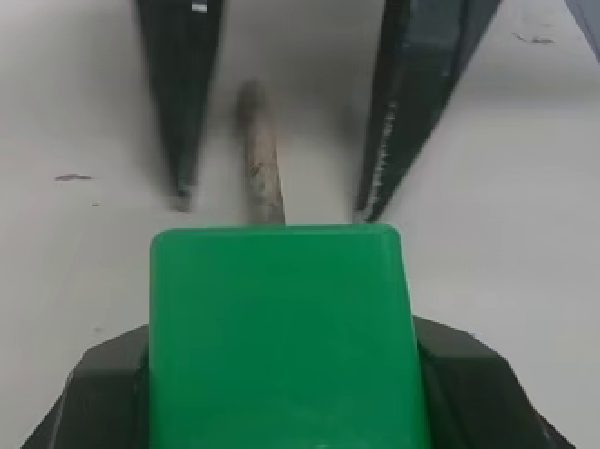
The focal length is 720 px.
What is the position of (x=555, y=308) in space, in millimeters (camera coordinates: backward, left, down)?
(-119, -40, 14)

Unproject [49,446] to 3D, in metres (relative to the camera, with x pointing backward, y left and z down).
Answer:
(-0.063, 0.023, 0.021)

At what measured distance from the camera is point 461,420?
69mm

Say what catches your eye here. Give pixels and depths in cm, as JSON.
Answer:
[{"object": "dark green block", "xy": [289, 353], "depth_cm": 7.6}]

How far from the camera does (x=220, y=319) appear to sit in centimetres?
7.7

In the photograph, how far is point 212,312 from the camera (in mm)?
77

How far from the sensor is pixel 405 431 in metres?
0.072

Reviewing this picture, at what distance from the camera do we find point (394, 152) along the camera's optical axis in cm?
11.8

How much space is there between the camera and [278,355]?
0.075m

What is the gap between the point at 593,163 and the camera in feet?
0.452

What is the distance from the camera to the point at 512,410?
2.79 inches

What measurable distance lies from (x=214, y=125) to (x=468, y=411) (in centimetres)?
7.8

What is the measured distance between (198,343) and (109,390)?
0.035ft

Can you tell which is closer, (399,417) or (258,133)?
(399,417)

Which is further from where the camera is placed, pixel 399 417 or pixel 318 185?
pixel 318 185

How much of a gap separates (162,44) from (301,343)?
0.062m
